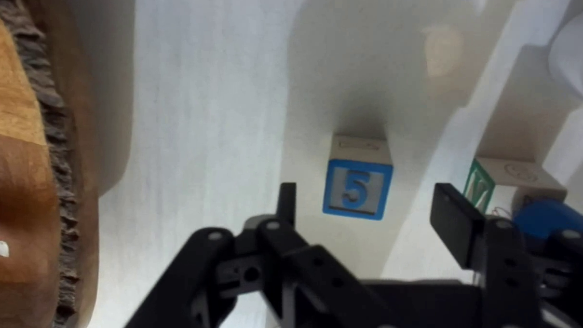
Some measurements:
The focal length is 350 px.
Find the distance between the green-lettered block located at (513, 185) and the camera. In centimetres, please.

15.0 centimetres

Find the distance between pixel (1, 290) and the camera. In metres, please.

0.226 metres

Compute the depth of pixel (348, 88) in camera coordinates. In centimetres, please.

17.2 centimetres

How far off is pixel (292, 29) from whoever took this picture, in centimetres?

16.5 centimetres

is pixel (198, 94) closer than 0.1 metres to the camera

Nope

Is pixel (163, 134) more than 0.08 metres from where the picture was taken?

Yep

